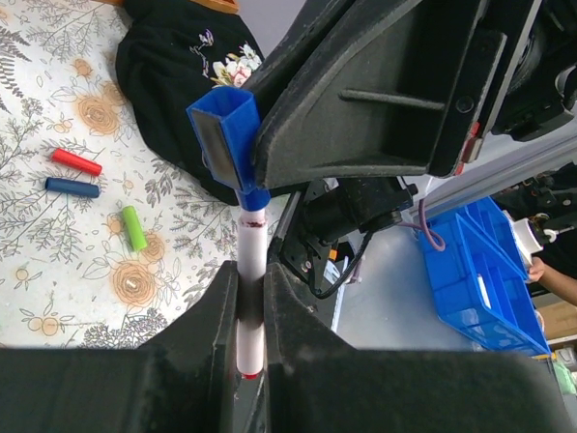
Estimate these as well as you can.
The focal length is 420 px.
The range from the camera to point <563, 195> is 1.33 m.
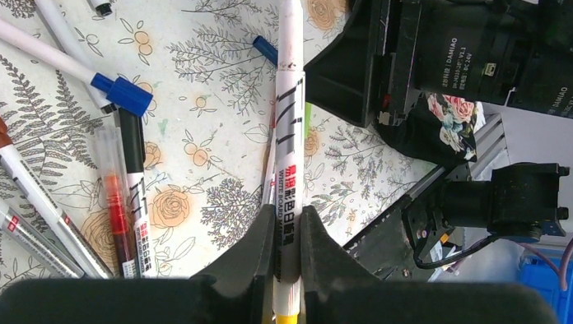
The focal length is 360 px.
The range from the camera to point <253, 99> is 0.30 m.
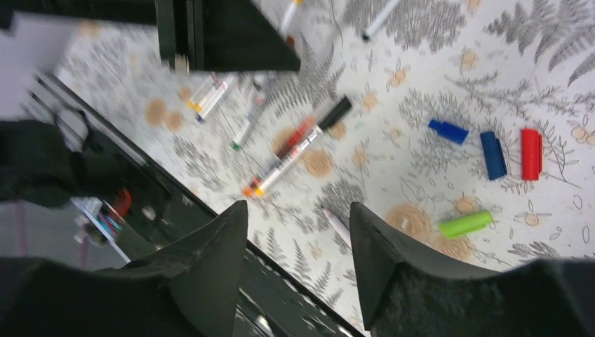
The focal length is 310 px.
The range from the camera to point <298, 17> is 0.35 m.
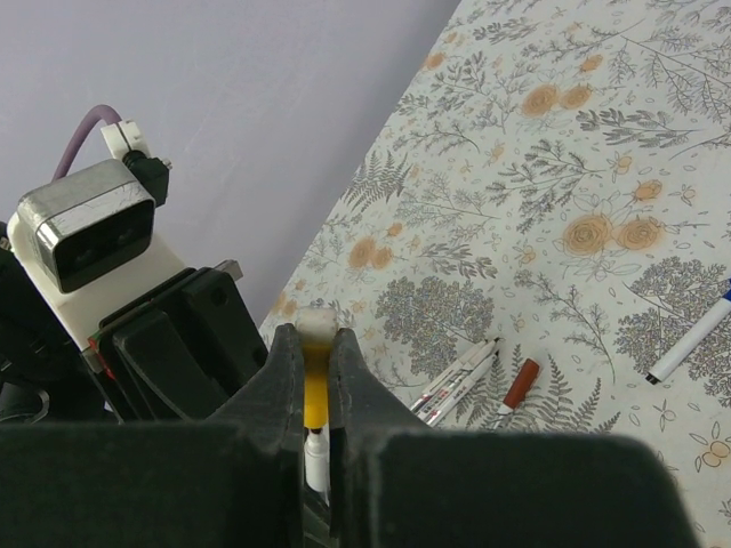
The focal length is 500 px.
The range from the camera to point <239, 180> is 0.69 m.
